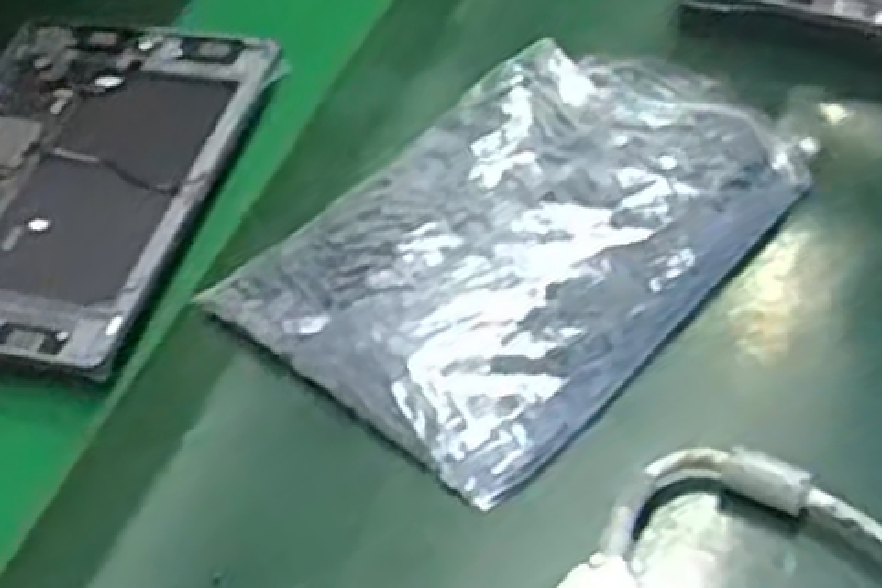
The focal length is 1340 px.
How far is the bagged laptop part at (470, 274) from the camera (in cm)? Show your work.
Edges: (352, 418), (695, 76)
Actual size ≈ 24.5 cm
Apparent size = sqrt((695 - 352)^2 + (418 - 76)^2) = 484 px
Distance = focal length * actual size / apparent size = 1340 * 24.5 / 484 = 67.8 cm
